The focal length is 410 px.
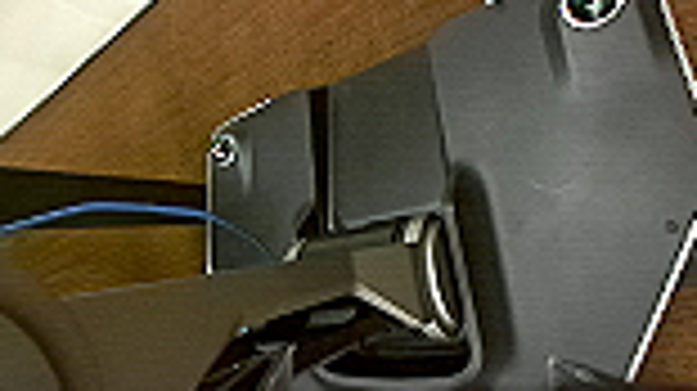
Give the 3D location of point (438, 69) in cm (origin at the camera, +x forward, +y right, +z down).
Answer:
(48.1, 10.7, -15.0)

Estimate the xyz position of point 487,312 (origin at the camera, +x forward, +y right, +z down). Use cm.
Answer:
(40.5, 14.0, 11.8)

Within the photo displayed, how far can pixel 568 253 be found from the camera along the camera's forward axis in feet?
1.25

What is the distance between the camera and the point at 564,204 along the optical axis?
38.9cm

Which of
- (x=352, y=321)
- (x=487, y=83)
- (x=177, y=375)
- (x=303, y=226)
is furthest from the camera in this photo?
(x=303, y=226)

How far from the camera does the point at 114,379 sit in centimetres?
14.8

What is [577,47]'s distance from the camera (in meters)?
0.40

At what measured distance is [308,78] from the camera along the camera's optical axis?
80.5cm

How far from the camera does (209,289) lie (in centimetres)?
19.3

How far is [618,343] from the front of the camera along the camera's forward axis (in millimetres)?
351

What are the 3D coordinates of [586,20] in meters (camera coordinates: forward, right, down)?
(0.395, 0.236, -0.174)

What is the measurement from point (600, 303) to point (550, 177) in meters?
0.12

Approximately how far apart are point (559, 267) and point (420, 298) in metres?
0.14

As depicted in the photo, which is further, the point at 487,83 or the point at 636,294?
the point at 487,83

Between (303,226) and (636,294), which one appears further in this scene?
(303,226)

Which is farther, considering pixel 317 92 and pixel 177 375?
pixel 317 92

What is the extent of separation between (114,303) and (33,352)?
0.04 meters

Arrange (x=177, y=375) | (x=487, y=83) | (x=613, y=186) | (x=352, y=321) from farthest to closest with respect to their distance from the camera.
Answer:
(x=487, y=83)
(x=613, y=186)
(x=352, y=321)
(x=177, y=375)

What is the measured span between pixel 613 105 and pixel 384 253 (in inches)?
10.35

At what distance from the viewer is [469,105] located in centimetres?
45.1

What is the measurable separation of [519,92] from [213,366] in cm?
38.5

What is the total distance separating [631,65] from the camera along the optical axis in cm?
37.5

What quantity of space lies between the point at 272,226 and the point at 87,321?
45.5 cm
